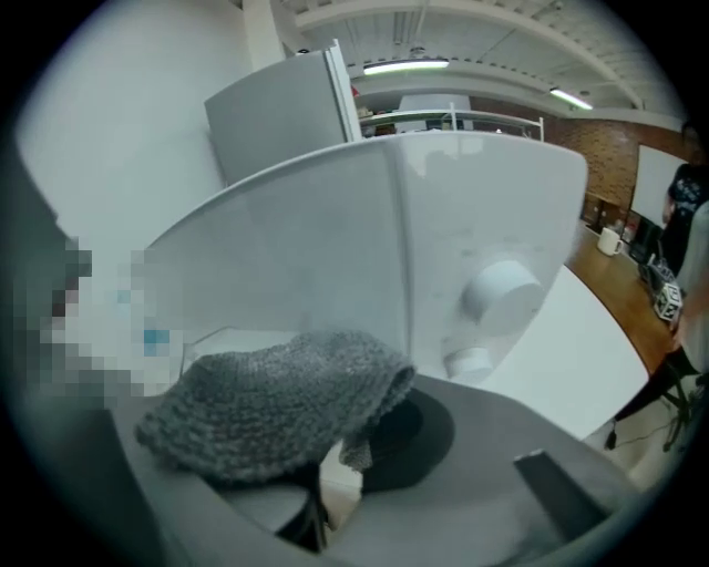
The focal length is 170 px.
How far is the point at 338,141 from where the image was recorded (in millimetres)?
478

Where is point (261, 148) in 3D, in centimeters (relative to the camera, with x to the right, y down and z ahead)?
(-34.1, -48.1, 46.5)

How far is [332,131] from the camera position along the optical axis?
457 mm

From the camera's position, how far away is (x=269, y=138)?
44.8 centimetres

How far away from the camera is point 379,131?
108.47 inches

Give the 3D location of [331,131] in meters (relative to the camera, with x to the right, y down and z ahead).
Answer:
(-0.082, -0.517, 0.457)

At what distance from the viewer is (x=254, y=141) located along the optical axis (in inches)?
17.47

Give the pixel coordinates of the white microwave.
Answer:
[334,234]

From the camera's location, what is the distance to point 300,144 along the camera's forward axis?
47.4 centimetres

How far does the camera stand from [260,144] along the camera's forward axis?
45.5 centimetres

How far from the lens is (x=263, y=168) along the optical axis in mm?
506

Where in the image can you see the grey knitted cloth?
(276, 403)
